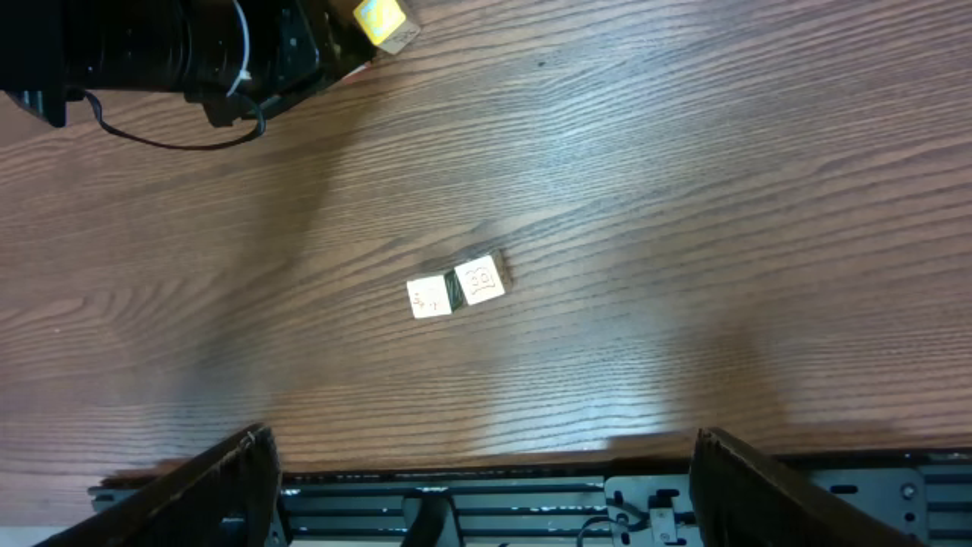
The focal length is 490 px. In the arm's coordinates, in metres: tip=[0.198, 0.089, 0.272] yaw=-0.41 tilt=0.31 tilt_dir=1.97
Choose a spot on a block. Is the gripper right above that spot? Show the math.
Block: at (483, 280)
Spot straight below the gripper: (572, 239)
Offset right in the image ≈ -0.060 m
Offset up in the image ≈ -0.027 m
Image right, in the arm's axes = (cos(yaw), sin(yaw)) = (cos(-0.41), sin(-0.41)) = (0.917, -0.399)
Image up, in the arm's axes = (-sin(yaw), cos(yaw)) = (0.399, 0.917)
Move = offset right × image right + offset up × image up = -0.060 × (0.917, -0.399) + (-0.027) × (0.399, 0.917) = (-0.066, -0.001) m
Goal = tip + move = (0.198, 0.089) + (-0.066, -0.001) = (0.132, 0.088) m
Distance to move = √((-0.066)² + (-0.001)²) = 0.066 m
Lined up (within 0.02 m)? 0.066 ≥ 0.02, so no
